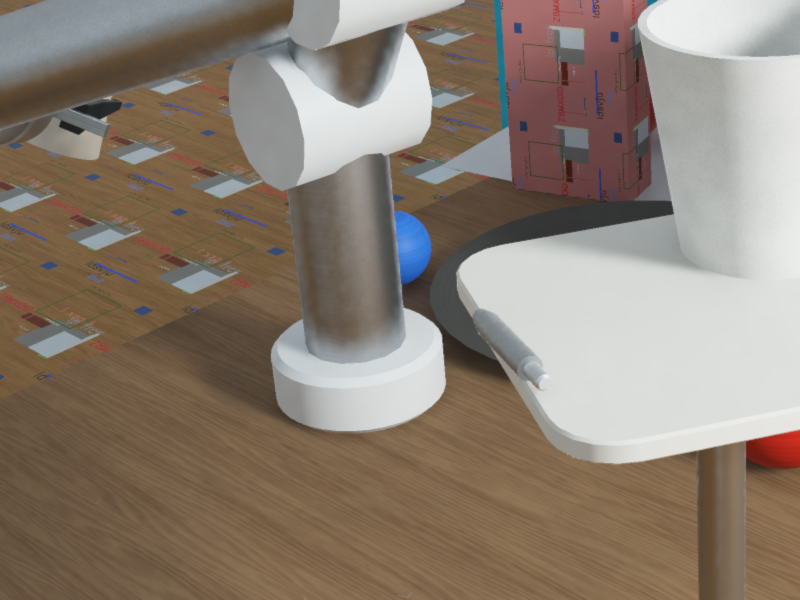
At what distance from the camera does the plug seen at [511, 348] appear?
The depth of the plug seen at [511, 348] is 55.4 centimeters.
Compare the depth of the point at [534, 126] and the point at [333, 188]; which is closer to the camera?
In this photo, of the point at [534, 126] and the point at [333, 188], the one closer to the camera is the point at [333, 188].
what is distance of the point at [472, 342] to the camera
The depth of the point at [472, 342] is 104.1 centimeters.
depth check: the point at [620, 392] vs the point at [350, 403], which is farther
Of the point at [620, 392] and the point at [350, 403], the camera is farther from the point at [350, 403].
